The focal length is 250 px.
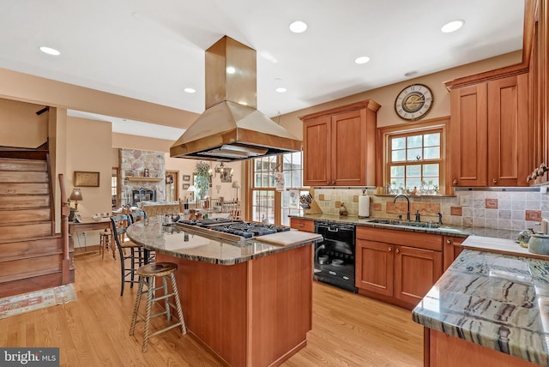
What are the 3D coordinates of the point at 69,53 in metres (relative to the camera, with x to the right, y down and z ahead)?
(-2.22, -1.41, 2.75)

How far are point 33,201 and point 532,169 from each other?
21.0ft

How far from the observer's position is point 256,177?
18.2ft

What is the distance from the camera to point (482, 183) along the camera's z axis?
100 inches

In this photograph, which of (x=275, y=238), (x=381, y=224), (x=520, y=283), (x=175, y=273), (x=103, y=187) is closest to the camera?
(x=520, y=283)

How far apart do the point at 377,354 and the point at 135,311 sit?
83.1 inches

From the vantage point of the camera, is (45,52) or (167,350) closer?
(167,350)

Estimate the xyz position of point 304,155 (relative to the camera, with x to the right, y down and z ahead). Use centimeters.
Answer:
(48, -45, 412)

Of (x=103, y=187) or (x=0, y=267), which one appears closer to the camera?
(x=0, y=267)

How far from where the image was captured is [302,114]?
468cm

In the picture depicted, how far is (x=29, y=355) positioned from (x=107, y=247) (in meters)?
3.48

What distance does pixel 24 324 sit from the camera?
2525 mm

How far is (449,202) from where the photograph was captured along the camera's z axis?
3.04 metres

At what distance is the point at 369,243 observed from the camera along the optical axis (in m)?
3.05

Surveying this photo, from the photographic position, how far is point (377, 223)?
309 cm

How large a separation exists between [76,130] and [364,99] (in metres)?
5.83

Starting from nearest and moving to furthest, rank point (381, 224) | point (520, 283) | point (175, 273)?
point (520, 283) < point (175, 273) < point (381, 224)

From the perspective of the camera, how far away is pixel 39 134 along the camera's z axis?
17.2 feet

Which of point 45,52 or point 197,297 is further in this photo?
point 45,52

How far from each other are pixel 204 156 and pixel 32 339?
2286mm

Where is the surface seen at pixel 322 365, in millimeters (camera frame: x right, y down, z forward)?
(374, 1407, 1963)

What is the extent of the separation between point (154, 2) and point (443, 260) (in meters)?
3.44

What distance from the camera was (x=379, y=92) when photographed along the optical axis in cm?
363
